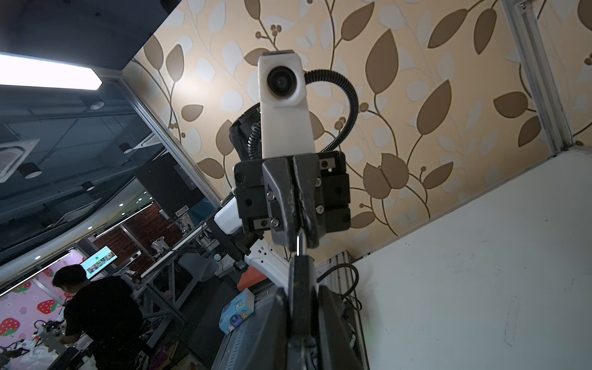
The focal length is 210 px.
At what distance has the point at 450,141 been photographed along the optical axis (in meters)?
0.665

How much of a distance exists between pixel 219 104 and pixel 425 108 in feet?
2.137

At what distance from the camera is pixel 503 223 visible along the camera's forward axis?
52.8cm

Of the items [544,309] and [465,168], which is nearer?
[544,309]

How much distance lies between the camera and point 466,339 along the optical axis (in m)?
0.393

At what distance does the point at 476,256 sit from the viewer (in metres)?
0.504

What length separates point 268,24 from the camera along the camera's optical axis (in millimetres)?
604

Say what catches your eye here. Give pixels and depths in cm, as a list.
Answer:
- silver shackle [299, 239]: 11.0 cm
- padlock [299, 289]: 8.4 cm

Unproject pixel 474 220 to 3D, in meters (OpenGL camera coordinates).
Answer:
(0.484, -0.107, -0.586)

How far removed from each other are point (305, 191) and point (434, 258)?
1.940 ft

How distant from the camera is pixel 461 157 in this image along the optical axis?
67.6 cm

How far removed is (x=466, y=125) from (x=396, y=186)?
0.268 m

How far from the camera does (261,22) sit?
0.604 m

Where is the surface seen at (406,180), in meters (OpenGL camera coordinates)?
(0.355, -0.001, -0.714)

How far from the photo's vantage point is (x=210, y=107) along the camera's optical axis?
2.255ft

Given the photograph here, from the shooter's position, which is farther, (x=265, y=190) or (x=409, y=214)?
(x=409, y=214)

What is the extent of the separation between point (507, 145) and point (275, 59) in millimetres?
836

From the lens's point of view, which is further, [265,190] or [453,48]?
[453,48]
